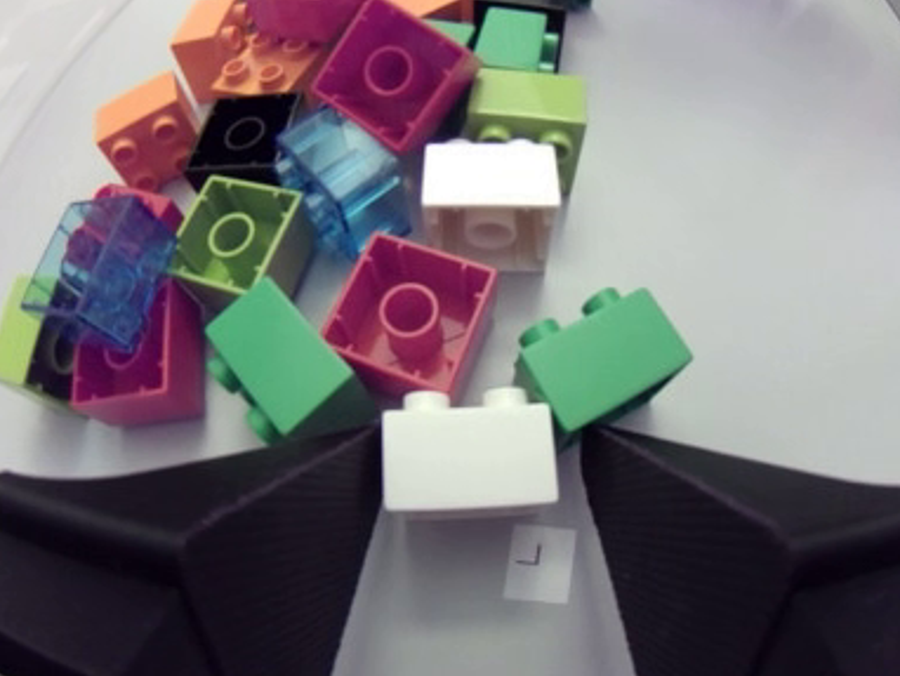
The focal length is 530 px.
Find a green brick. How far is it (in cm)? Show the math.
Pixel: (601, 359)
Edge pixels: (577, 318), (626, 410)
Size in pixels = sqrt((626 - 577)^2 + (410 - 318)^2) = 104 px
Physical size ≈ 2.1 cm
Depth = focal length * physical size / size in pixels = 530 * 2.1 / 104 = 10.7 cm
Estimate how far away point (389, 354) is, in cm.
12.8
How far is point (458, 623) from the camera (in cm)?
10.6
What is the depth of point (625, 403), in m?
0.104
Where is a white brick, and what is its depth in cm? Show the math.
Pixel: (467, 451)
Edge pixels: (382, 456), (554, 456)
Size in pixels = 554 - 382 = 172 px
Physical size ≈ 3.2 cm
Depth = focal length * physical size / size in pixels = 530 * 3.2 / 172 = 9.9 cm
